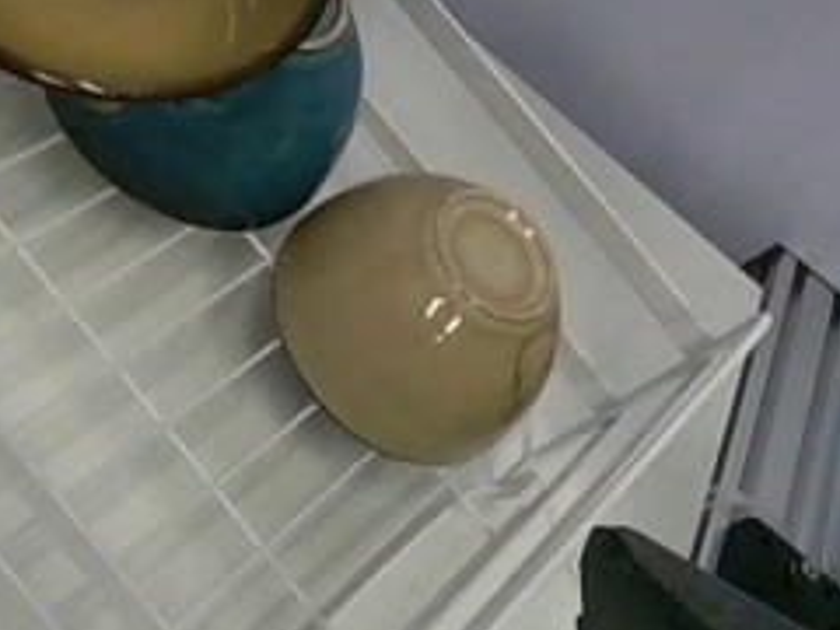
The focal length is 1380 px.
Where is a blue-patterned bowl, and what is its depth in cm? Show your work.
Location: (236, 159)
Edge pixels: (106, 174), (358, 89)
Apparent size = √((358 - 106)² + (174 - 89)²) = 266 px
True size ≈ 9.5 cm
Distance = focal length × true size / apparent size = 1380 × 9.5 / 266 = 49.3 cm
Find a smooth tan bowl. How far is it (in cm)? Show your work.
Location: (418, 288)
Edge pixels: (322, 207), (528, 412)
Apparent size = √((528 - 322)² + (412 - 207)²) = 291 px
True size ≈ 10.4 cm
Distance = focal length × true size / apparent size = 1380 × 10.4 / 291 = 49.3 cm
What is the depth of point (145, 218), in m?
0.543
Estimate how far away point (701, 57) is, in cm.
69.7
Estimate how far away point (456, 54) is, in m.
0.522
